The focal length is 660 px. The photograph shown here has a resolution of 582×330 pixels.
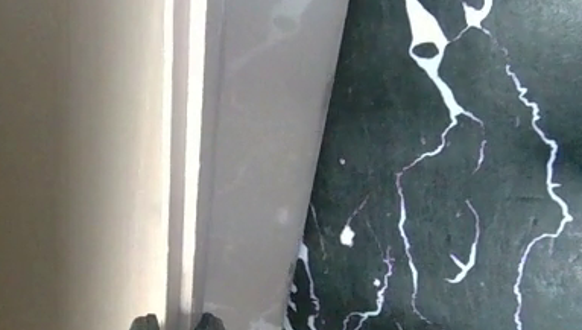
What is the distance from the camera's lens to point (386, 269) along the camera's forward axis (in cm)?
22.4

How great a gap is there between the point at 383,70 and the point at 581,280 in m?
0.081

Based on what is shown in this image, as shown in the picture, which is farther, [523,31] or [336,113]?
[336,113]

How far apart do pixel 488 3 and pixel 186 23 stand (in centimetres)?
9.9

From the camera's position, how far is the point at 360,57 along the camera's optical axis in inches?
8.25

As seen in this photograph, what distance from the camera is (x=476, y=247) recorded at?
206 mm

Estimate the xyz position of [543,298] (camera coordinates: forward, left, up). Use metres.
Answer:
(0.200, -0.072, -0.039)

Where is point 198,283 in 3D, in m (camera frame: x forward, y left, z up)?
(0.131, 0.019, -0.024)

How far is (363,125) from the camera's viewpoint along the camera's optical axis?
215 millimetres

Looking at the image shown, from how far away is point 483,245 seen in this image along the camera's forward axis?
0.673 ft

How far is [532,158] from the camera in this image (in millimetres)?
193

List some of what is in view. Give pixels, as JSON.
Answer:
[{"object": "thin toolbox wall", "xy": [75, 101]}]

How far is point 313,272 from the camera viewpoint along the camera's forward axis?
24.0 centimetres

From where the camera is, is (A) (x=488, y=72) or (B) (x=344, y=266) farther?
(B) (x=344, y=266)

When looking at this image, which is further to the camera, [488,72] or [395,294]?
[395,294]

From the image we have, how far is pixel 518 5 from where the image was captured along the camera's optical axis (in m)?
0.185

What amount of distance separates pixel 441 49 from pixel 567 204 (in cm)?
5.4

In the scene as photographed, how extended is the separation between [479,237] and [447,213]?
0.038 feet
